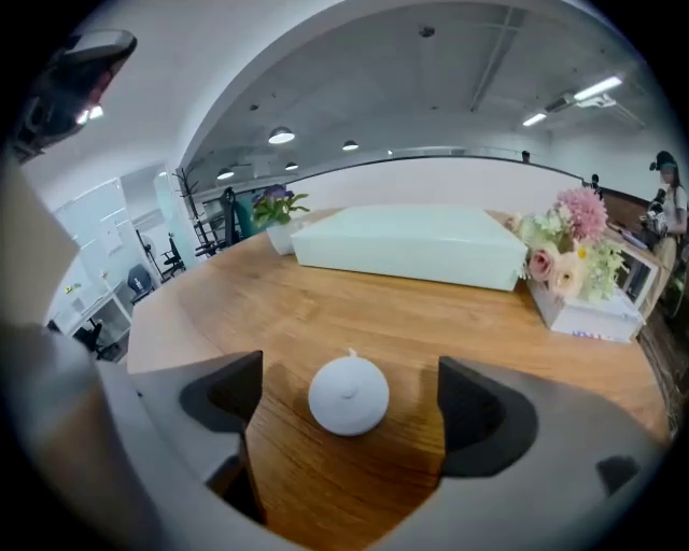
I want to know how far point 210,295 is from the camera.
about 24.2 cm
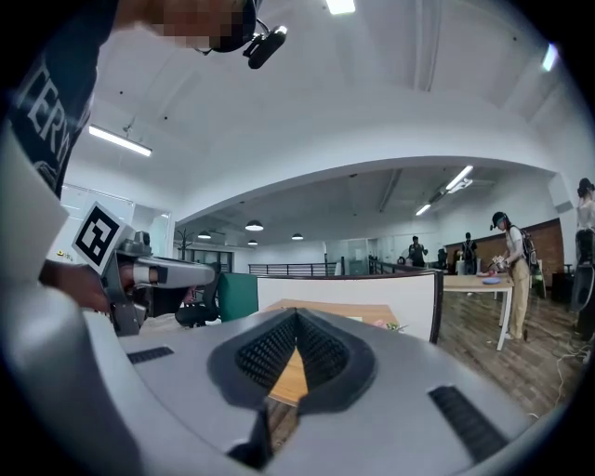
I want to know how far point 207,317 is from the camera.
about 154.9 cm
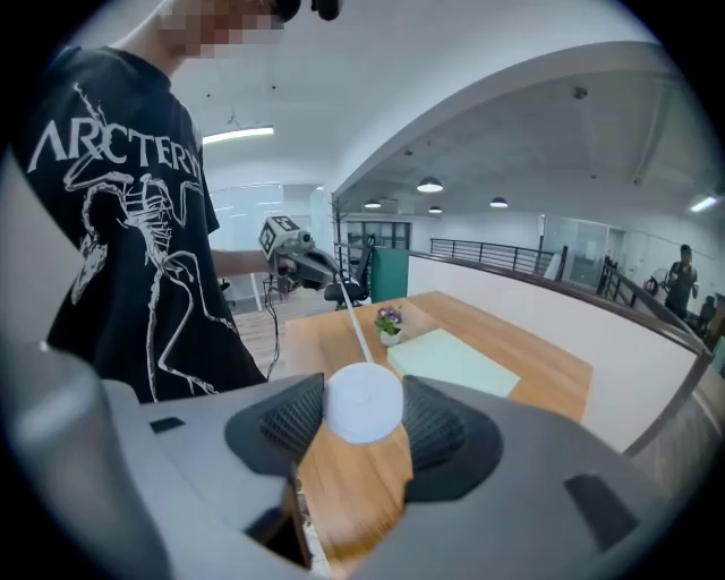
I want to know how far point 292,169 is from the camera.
about 276.7 cm
